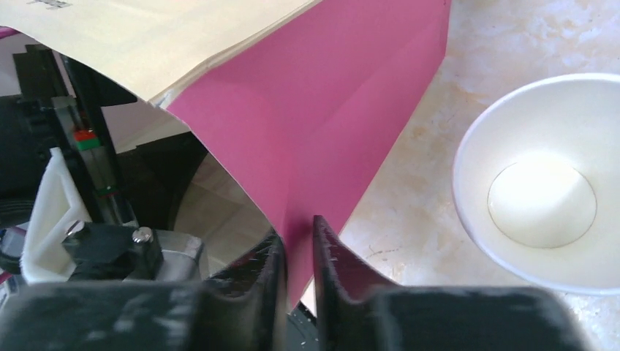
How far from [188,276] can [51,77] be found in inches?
4.59

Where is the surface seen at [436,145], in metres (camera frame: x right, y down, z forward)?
(0.116, -0.030, 0.289)

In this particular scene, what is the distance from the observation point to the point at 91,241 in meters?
0.091

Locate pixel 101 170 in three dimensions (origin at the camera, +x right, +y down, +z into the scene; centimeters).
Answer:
(-8.0, -0.3, 12.1)

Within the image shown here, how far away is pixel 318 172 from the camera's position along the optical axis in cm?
14.5

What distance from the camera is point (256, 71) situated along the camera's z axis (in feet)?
0.337

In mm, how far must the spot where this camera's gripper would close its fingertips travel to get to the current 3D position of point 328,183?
22

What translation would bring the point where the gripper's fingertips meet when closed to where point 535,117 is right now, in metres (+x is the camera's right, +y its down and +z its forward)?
(0.118, -0.051, 0.010)

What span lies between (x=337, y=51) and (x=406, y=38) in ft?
0.266

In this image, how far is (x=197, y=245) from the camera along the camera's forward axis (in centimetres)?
10.7

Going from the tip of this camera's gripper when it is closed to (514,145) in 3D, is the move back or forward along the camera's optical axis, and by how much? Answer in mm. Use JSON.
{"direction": "forward", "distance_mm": 42}

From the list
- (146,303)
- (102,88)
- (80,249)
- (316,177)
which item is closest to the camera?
(146,303)

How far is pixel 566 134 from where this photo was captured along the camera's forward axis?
173mm

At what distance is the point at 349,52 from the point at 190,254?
10.6cm

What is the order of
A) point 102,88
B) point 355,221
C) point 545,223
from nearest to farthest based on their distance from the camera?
1. point 102,88
2. point 545,223
3. point 355,221

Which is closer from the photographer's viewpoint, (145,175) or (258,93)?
(258,93)

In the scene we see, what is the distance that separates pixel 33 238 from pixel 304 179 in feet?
0.304

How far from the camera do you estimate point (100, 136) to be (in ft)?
0.379

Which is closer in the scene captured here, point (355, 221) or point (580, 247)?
point (580, 247)

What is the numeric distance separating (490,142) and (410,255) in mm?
148

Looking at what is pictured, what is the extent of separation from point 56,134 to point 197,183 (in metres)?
0.116

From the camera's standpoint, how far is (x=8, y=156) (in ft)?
0.405

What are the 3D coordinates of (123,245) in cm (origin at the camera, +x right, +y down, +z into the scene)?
(-5.4, 2.0, 9.1)

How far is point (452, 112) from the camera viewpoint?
286mm

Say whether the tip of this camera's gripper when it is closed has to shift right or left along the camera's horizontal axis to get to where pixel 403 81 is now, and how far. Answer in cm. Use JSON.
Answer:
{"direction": "right", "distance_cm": 6.5}

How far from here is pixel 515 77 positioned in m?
0.266

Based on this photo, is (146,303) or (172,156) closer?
(146,303)
